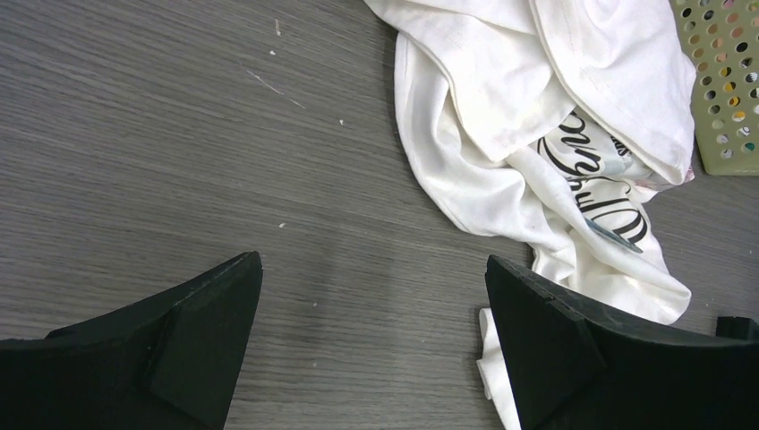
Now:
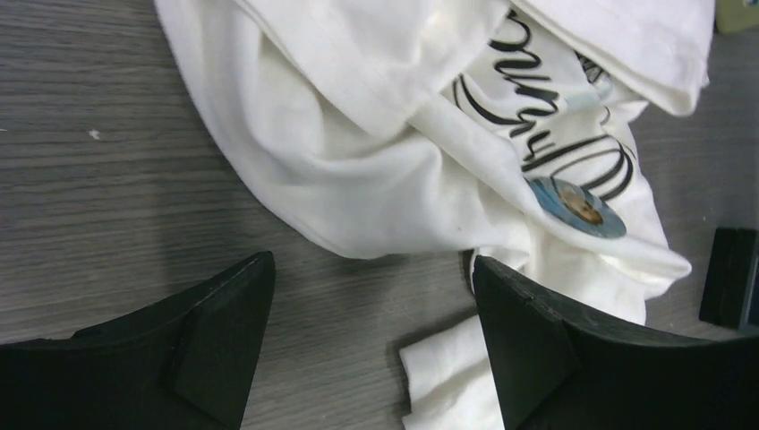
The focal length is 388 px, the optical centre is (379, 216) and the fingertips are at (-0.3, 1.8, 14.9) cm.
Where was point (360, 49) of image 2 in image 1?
[490, 112]
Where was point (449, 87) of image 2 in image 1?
[536, 142]
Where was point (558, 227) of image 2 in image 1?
[596, 241]
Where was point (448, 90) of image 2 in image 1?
[535, 143]
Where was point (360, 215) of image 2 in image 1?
[473, 205]
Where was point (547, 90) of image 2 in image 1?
[594, 154]
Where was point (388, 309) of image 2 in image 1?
[475, 280]
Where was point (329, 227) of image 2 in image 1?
[455, 208]
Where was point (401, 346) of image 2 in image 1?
[481, 307]
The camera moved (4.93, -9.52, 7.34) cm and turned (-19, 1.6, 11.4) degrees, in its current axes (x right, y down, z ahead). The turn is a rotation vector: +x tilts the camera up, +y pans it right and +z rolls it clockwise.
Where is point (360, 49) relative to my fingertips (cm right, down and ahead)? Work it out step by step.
Same point in image 1: (490, 112)
Lens distortion: small
Without the rotation = (490, 112) rotated by (19, -1.6, -11.4) degrees = (456, -67)
Shift in y = -67 - 49 = -116 px
Pixels from centre = -67 - 216 = -283 px
Depth = (focal length * move down - pixels from centre * move ahead) / shift = (388 * (-9.52) - (-283) * 7.34) / (-116) = (-3693.76 - (-2077.22)) / (-116) = -1616.54 / (-116) = 13.9 cm
Right of the camera = (x - centre x) * depth / focal length = (360 - 379) * 13.9 / 388 = -0.7 cm
Down from the camera = (y - centre y) * depth / focal length = (49 - 216) * 13.9 / 388 = -6.0 cm
From the fingertips = (right, down, depth) - fingertips = (-0.7, -6.0, 13.9) - (-0.3, 1.8, 14.9) = (-0.4, -7.8, -1.0) cm
Between the fingers? no
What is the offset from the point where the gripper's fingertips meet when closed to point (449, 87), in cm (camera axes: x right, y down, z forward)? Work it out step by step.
Same point in image 1: (536, 142)
Lens distortion: small
Without the rotation = (536, 142) rotated by (19, -1.6, -11.4) degrees = (511, -38)
Shift in y = -38 - 87 = -125 px
Pixels from centre = -38 - 216 = -254 px
Depth = (focal length * move down - pixels from centre * move ahead) / shift = (388 * (-9.52) - (-254) * 7.34) / (-125) = (-3693.76 - (-1864.36)) / (-125) = -1829.4 / (-125) = 14.6 cm
Right of the camera = (x - centre x) * depth / focal length = (449 - 379) * 14.6 / 388 = 2.6 cm
Down from the camera = (y - centre y) * depth / focal length = (87 - 216) * 14.6 / 388 = -4.9 cm
From the fingertips = (right, down, depth) - fingertips = (2.6, -4.9, 14.6) - (-0.3, 1.8, 14.9) = (2.9, -6.7, -0.3) cm
Between the fingers? no
